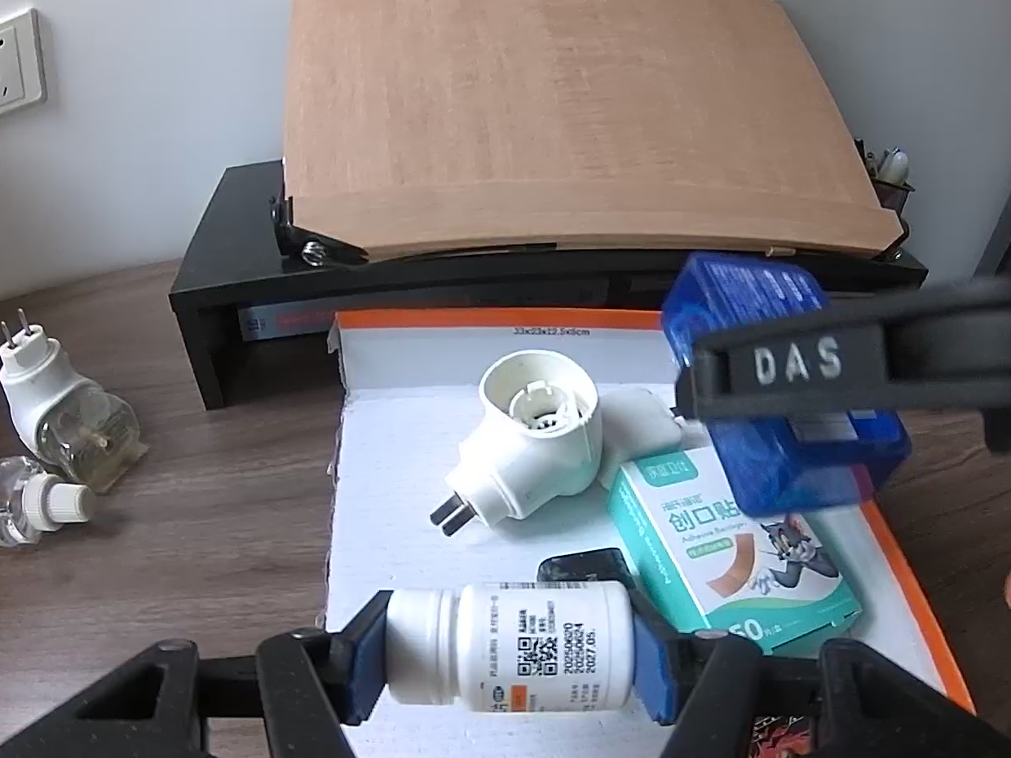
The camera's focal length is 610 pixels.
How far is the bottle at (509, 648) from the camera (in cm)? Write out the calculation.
Actual span ≈ 2.8 cm
Edges: (508, 583), (510, 711)
Span in the image = √((510 - 508)² + (711 - 583)²) = 128 px
Distance = focal length · actual span / span in the image = 610 · 2.8 / 128 = 13.3 cm
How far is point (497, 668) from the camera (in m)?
0.122
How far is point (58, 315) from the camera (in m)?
0.378
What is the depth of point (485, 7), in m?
0.312
